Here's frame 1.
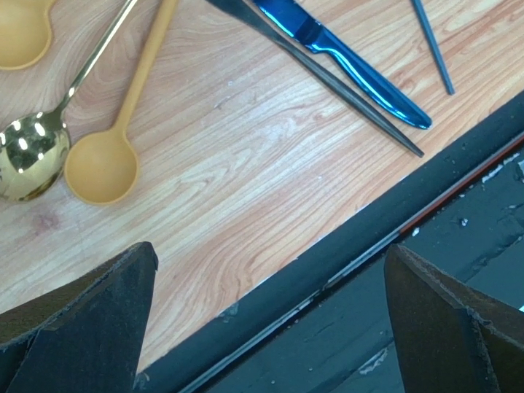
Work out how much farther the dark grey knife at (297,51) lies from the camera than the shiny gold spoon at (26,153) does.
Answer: 50 millimeters.
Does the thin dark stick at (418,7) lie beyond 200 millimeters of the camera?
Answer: Yes.
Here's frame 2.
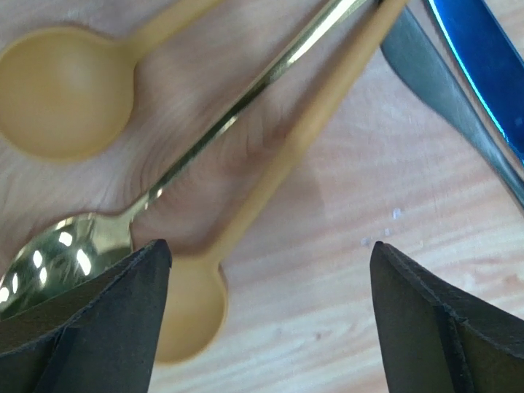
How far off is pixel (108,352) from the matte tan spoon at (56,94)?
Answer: 91 millimeters.
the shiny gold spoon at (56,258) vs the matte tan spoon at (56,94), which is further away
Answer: The shiny gold spoon.
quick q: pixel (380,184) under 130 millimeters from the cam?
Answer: No.
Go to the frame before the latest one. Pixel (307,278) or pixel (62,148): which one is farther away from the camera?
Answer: Pixel (307,278).
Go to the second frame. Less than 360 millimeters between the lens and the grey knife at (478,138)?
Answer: Yes.
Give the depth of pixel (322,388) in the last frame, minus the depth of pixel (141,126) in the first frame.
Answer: -76 millimeters.
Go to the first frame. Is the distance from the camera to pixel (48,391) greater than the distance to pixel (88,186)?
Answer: No.
